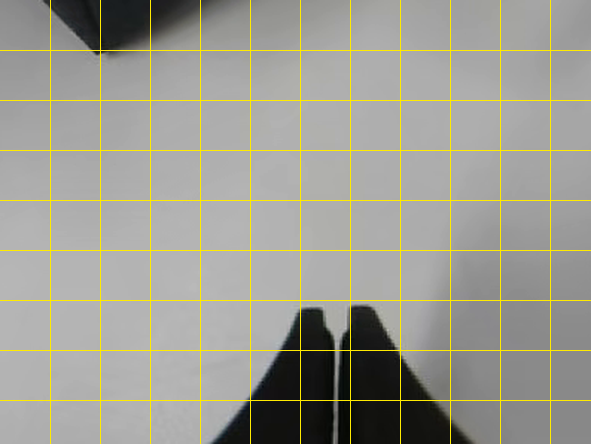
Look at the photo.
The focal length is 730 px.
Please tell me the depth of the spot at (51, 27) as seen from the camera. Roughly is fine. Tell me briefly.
Somewhere near 0.24 meters.
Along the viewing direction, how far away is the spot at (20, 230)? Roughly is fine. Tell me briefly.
The depth is 0.23 meters.
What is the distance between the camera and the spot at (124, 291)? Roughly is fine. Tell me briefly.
It's 0.22 meters away.
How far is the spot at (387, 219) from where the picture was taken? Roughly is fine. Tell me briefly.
It's about 0.22 meters away.
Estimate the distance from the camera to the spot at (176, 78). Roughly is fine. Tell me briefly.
0.24 meters.
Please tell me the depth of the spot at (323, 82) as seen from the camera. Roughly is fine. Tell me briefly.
It's roughly 0.23 meters from the lens.
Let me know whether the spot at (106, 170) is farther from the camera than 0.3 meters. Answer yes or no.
No.
